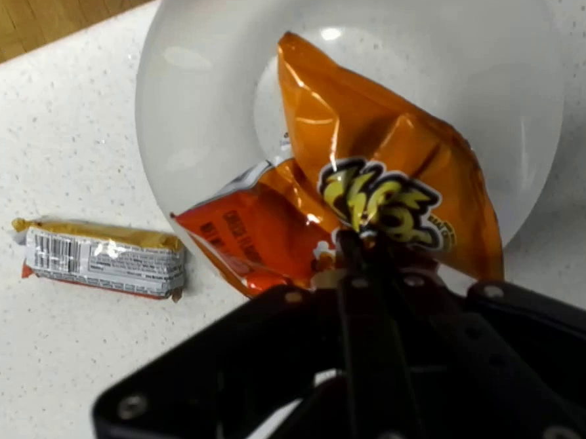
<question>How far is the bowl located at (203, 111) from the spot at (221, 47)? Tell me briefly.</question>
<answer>Looks like 3.8 cm.</answer>
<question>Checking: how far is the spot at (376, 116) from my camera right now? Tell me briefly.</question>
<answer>It's 14.4 cm away.</answer>
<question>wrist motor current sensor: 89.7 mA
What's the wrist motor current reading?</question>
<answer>The wrist motor current is 89.7 mA.</answer>
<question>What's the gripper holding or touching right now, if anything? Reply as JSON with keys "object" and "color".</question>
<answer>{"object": "snack bag", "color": "orange"}</answer>
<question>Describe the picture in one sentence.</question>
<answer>A black gripper is over a white plate or shallow bowl with a shiny orange snack bag, and a small wrapped item with a barcode lies on the speckled white surface to the left.</answer>
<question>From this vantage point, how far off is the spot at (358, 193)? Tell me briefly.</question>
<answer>15.1 cm from the camera.</answer>
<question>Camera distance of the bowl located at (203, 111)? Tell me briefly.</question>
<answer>28.1 cm.</answer>
